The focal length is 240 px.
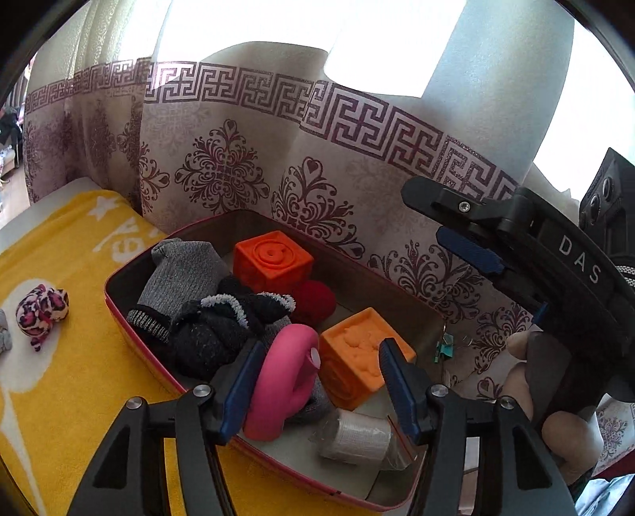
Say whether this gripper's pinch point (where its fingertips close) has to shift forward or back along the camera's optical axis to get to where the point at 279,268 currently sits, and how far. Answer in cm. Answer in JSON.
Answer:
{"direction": "forward", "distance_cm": 7.1}

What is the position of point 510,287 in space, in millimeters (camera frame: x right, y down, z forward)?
(133, 6, 134)

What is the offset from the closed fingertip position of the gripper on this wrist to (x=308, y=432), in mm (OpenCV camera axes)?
(-9, 75, 21)

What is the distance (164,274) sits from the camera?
0.147 m

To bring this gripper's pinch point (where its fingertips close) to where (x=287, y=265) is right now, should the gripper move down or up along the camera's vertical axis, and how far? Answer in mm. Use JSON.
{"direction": "up", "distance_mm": 47}

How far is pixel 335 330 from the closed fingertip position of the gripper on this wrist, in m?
0.036

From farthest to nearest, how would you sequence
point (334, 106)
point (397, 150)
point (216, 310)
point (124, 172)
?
point (124, 172) > point (397, 150) > point (334, 106) > point (216, 310)

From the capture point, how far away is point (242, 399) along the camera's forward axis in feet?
0.265

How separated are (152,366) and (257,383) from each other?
8.0cm

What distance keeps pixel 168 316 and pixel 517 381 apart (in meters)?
0.216

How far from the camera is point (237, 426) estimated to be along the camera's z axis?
0.072 meters

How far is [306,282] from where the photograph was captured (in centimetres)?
22.6

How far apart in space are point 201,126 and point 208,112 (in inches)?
0.76

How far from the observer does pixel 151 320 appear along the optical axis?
12.4 cm

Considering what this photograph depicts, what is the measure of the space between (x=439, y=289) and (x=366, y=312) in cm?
7.5

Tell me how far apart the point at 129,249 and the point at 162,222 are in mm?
60

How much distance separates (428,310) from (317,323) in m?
0.104

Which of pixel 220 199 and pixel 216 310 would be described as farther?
pixel 220 199

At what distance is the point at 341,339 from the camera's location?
16.4 centimetres

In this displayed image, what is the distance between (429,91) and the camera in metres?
0.137

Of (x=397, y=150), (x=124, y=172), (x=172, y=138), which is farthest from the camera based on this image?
(x=124, y=172)

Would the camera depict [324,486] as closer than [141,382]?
Yes

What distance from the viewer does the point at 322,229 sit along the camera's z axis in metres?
0.231

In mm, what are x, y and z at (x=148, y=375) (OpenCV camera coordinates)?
(-134, 74, 144)

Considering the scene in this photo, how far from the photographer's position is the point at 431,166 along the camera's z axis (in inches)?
6.66

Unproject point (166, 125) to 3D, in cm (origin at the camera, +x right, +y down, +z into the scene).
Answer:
(-16.7, -16.7, 18.4)

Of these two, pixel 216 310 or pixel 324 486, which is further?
pixel 216 310
